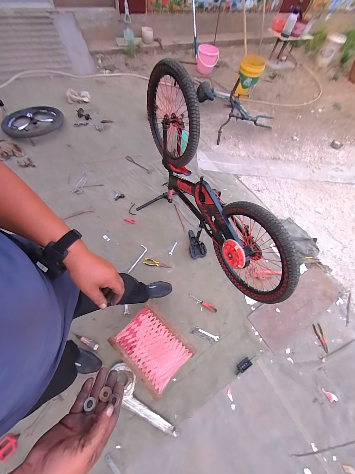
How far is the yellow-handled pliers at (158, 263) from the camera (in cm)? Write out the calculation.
Edges: (144, 258), (169, 267)
True size parallel to the image plane ~ 19.2 cm
Size in pixels = sqrt((169 - 144)**2 + (267 - 258)**2) = 27 px
Focal length ~ 190 px
Distance = focal length * true size / size in pixels = 190 * 19.2 / 27 = 135.1 cm
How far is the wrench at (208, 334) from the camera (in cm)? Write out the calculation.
Edges: (194, 329), (218, 340)
True size parallel to the image plane ~ 16.7 cm
Size in pixels = sqrt((218 - 194)**2 + (340 - 329)**2) = 26 px
Distance = focal length * true size / size in pixels = 190 * 16.7 / 26 = 122.0 cm
